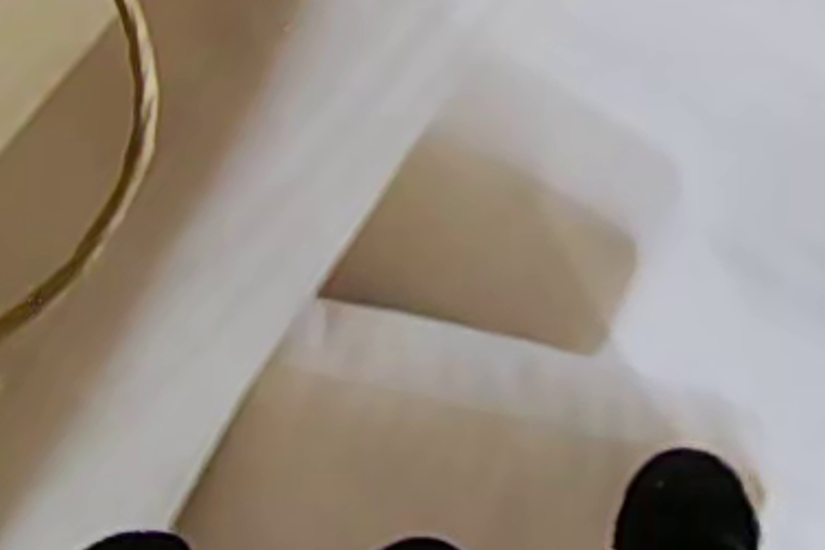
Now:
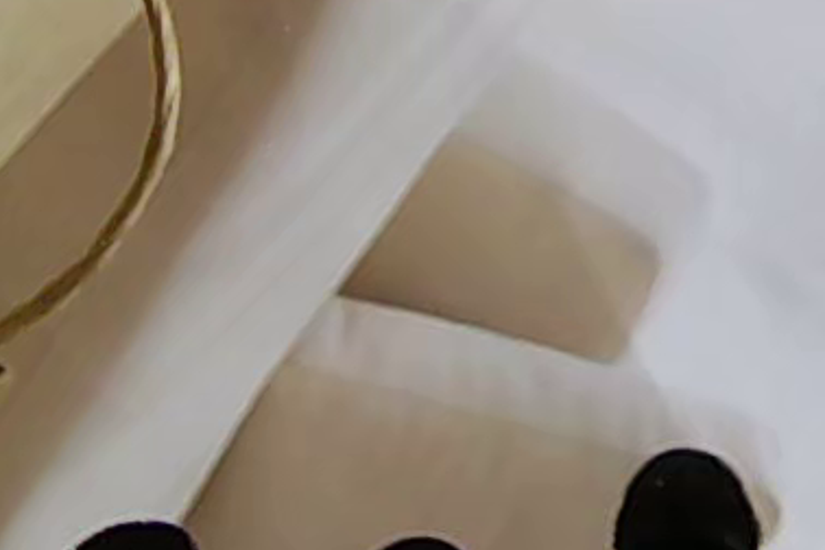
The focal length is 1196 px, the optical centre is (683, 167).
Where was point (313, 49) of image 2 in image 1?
[283, 53]
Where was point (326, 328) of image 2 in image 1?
[308, 329]
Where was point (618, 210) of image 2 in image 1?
[594, 202]
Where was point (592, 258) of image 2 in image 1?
[569, 251]
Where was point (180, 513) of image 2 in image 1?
[172, 517]
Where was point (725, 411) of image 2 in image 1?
[709, 398]
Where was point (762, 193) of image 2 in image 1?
[736, 180]
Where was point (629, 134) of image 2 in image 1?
[602, 127]
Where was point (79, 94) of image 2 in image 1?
[51, 107]
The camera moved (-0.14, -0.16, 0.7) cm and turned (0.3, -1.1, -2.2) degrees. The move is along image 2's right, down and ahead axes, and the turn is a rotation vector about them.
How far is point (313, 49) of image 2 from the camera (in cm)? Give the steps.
Match in image 1: (283, 53)
Lens distortion: small
Corrected for the turn = (283, 53) rotated by (-0.3, 1.1, 2.2) degrees = (313, 45)
Parallax in y = 45 - 49 = -4 px, too small to triangulate
Estimated depth: about 57.2 cm
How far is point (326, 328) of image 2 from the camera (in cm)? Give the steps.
Match in image 1: (308, 329)
Lens distortion: small
Corrected for the turn = (308, 329) rotated by (-0.3, 1.1, 2.2) degrees = (327, 320)
Parallax in y = 320 - 328 = -8 px, too small to triangulate
Estimated depth: about 52.8 cm
